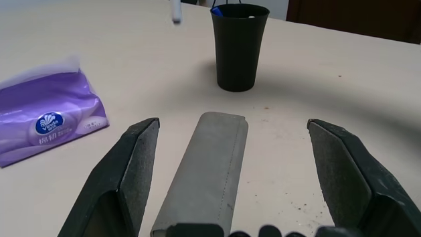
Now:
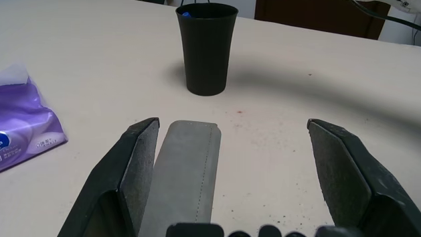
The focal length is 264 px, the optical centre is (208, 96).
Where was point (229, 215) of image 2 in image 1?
[253, 200]
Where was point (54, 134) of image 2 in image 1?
[99, 118]
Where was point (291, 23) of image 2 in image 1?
[324, 25]
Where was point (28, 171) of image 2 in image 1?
[76, 149]
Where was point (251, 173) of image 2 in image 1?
[275, 164]
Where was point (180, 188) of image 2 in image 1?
[209, 170]
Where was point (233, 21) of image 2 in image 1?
[264, 21]
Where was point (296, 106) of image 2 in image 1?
[323, 106]
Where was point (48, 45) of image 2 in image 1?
[92, 40]
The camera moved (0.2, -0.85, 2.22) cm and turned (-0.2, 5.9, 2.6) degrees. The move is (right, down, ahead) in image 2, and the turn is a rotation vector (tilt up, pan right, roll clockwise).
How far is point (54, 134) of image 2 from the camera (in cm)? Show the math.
Same point in image 1: (99, 118)
Lens distortion: small
Corrected for the turn = (99, 118) rotated by (0.2, -5.9, -2.6) degrees = (67, 124)
Shift in x = 67 - 54 = 13 px
Pixels from centre = 67 - 208 = -141 px
Depth = (focal length * move right - pixels from centre * move ahead) / shift = (264 * 0.2 - (-141) * 2.22) / 13 = (52.8 - (-313.02)) / 13 = 365.82 / 13 = 28.1 cm
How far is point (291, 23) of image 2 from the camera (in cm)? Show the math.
Same point in image 1: (324, 25)
Lens distortion: small
Corrected for the turn = (324, 25) rotated by (0.2, -5.9, -2.6) degrees = (290, 22)
Shift in x = 290 - 291 = -1 px, too small to triangulate
Depth by eye ~ 220.2 cm
